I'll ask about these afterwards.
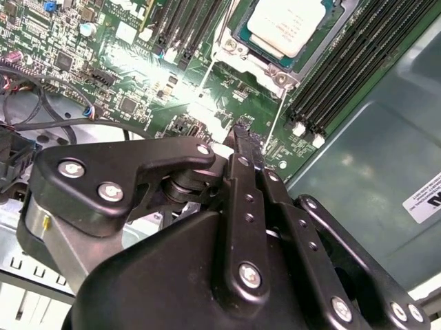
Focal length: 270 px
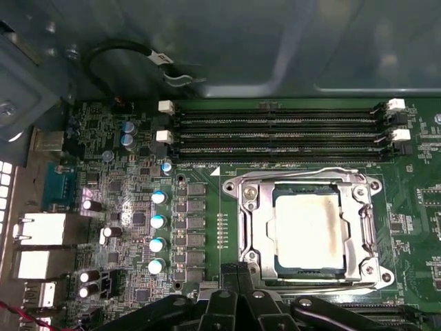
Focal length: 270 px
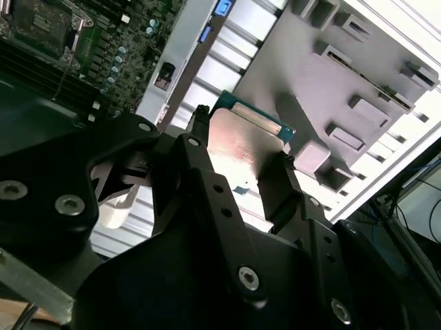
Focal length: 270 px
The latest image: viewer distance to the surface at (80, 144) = 8 centimetres
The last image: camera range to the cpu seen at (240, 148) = 15 centimetres
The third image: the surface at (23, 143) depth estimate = 29 centimetres
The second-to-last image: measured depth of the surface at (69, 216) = 15 centimetres
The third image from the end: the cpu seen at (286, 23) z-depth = 19 centimetres
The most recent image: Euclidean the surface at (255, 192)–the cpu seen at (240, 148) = 33 centimetres
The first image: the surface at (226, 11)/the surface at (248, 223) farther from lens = the surface at (226, 11)
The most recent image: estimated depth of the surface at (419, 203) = 135 centimetres
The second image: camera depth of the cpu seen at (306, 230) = 16 centimetres
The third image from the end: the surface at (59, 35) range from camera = 21 centimetres
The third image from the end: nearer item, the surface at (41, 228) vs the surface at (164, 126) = the surface at (41, 228)
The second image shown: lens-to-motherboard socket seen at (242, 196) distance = 17 centimetres
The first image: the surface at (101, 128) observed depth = 26 centimetres
